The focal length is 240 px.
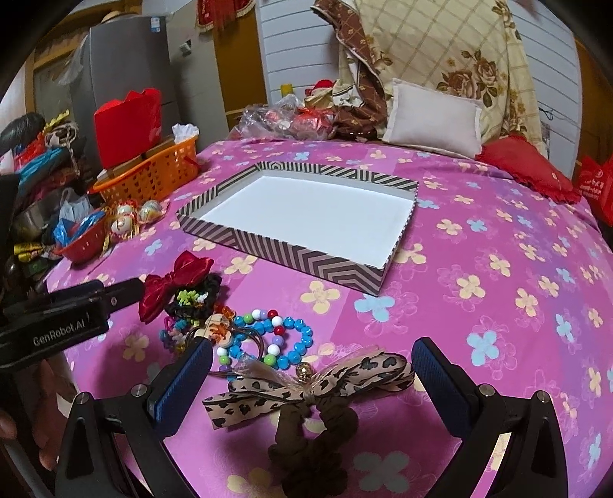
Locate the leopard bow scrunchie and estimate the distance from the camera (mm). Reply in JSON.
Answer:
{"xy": [306, 387], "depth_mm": 147}

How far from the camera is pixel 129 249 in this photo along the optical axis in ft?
1.132

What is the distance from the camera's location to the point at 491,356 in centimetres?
15.4

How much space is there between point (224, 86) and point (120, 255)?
1.360 m

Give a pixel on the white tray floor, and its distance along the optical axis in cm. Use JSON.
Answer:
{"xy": [306, 215], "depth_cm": 33.9}

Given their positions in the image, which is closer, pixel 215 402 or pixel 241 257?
pixel 215 402

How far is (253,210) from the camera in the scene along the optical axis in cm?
36.6

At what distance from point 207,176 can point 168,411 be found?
639 millimetres

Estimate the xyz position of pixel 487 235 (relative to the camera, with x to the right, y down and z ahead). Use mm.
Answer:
(267, -54, 276)

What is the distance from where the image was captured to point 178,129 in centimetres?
49.8

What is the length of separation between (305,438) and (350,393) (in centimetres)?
4.4

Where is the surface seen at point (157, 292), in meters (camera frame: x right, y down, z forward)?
(-0.174, 0.023, 0.231)

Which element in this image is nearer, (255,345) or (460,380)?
(460,380)

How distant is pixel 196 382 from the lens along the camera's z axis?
8.7 centimetres

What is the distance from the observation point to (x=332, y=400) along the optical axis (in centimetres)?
13.7

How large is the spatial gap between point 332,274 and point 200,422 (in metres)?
0.180

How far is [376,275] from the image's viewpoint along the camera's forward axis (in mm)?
203

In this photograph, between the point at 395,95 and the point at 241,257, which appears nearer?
the point at 241,257

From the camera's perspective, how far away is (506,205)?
0.345 metres
